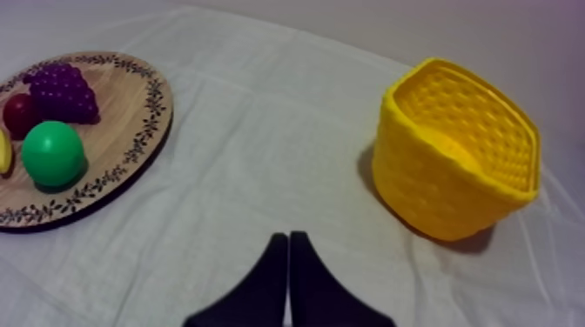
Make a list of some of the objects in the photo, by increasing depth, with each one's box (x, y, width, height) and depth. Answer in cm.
1. green ball: [22, 121, 63, 66]; 23.2 cm
2. yellow woven basket: [373, 58, 167, 182]; 25.3 cm
3. red toy fruit: [3, 93, 39, 46]; 27.3 cm
4. purple grape bunch: [24, 63, 75, 60]; 29.8 cm
5. round wooden tray: [0, 52, 173, 179]; 35.9 cm
6. white tablecloth: [0, 0, 585, 327]; 38.6 cm

